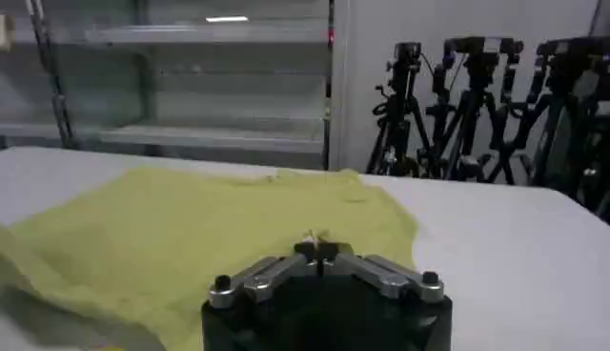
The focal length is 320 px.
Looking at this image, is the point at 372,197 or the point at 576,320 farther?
the point at 372,197

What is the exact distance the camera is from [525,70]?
55.06 inches

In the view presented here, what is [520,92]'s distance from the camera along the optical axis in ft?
4.692

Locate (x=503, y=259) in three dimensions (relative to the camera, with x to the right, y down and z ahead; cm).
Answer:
(21.8, 8.7, 35.0)

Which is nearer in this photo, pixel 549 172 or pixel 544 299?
pixel 544 299

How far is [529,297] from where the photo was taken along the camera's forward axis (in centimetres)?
29.3

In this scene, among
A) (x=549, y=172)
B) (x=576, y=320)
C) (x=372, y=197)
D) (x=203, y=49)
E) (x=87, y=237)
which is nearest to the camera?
(x=576, y=320)

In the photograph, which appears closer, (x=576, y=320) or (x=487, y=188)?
(x=576, y=320)

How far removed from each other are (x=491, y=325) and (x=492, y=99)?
1.063 meters

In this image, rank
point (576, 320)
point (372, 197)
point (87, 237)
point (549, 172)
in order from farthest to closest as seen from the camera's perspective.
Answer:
point (549, 172) > point (372, 197) > point (87, 237) > point (576, 320)

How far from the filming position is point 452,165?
1.143 metres

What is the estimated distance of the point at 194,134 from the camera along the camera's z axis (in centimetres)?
119.3

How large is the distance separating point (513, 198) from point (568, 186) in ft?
2.382

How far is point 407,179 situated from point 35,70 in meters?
1.852

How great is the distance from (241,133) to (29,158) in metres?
0.658

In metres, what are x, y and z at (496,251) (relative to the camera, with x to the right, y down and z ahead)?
(0.218, 0.081, 0.364)

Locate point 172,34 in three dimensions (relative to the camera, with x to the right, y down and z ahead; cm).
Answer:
(-45.8, -49.4, 105.6)

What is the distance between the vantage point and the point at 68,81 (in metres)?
1.126

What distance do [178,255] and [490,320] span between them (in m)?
0.314

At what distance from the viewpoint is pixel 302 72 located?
1.369 m

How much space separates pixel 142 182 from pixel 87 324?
13.45 inches

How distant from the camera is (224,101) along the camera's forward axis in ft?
4.858

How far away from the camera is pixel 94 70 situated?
1221mm
